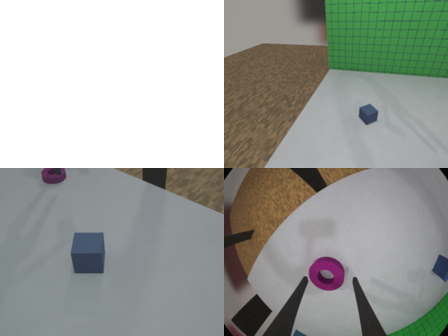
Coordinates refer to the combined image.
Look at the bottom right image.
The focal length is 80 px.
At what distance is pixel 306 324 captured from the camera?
28.1 centimetres

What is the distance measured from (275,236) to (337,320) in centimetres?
32.2

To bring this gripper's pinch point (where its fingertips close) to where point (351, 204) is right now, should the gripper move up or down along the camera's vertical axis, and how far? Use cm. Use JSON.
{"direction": "up", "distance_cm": 12.2}

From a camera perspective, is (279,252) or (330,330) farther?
(330,330)

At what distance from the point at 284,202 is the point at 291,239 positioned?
4.436 ft

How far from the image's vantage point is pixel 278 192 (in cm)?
92.9

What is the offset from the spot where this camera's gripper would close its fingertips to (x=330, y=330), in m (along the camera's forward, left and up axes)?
(0.151, 0.017, -0.340)

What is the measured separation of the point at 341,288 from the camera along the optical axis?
0.565 ft

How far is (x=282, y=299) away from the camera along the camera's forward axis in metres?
0.235

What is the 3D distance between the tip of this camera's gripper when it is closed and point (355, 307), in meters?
0.145

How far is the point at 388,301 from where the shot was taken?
0.172m

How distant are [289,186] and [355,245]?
150.8cm

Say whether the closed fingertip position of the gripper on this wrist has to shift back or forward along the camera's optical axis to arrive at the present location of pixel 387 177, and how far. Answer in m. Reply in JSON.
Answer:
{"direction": "back", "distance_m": 0.032}

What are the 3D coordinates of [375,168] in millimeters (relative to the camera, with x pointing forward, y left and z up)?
(87, -76, 161)

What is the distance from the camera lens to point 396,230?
0.395 feet

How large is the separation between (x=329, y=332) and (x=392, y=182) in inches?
23.78

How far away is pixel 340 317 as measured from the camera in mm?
214

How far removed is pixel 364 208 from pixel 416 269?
0.633 feet

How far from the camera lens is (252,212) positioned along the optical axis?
43.20 inches

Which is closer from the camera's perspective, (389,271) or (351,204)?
(351,204)

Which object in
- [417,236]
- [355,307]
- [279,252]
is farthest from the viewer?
[355,307]

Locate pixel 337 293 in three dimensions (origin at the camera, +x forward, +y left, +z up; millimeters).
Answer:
(178, -5, -97)

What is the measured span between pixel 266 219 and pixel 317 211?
5.660ft

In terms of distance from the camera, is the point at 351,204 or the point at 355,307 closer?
the point at 351,204

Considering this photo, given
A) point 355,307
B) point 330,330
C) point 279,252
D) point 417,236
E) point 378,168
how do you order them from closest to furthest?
point 378,168 → point 417,236 → point 279,252 → point 355,307 → point 330,330

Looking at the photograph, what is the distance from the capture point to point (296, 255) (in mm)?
161

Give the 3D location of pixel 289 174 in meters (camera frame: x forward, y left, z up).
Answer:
(0.808, 0.810, 1.349)
